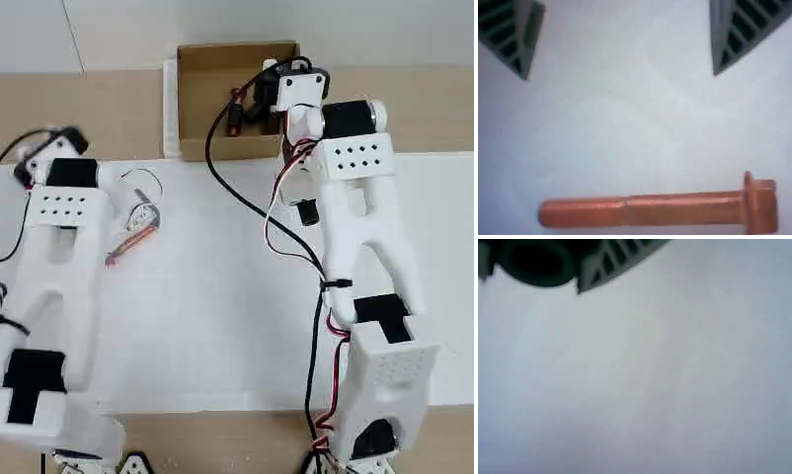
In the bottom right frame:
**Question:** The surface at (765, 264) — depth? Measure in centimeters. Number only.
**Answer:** 19.3

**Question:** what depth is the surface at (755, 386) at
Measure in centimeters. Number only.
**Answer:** 22.2

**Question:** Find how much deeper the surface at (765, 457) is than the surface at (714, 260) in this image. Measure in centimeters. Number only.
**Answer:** 4.9

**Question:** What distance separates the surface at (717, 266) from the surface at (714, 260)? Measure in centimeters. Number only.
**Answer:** 0.5

